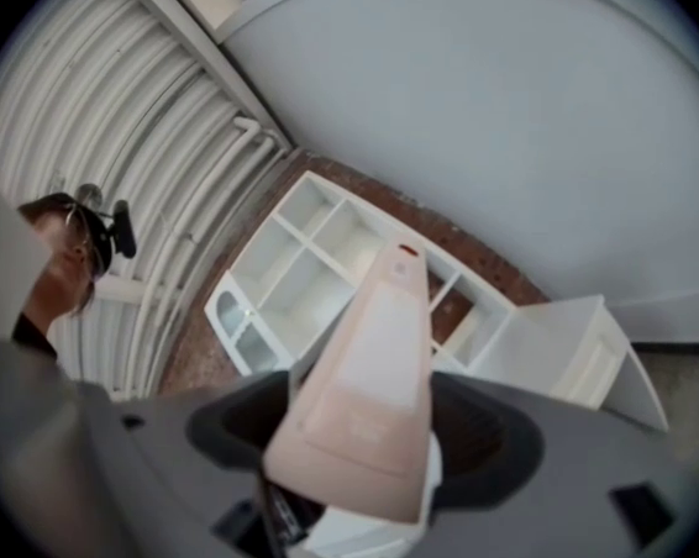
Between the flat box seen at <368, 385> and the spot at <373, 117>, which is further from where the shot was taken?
the spot at <373, 117>

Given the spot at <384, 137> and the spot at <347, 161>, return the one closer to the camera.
the spot at <384, 137>

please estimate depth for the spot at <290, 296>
38 inches

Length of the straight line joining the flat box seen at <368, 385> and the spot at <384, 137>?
38 inches

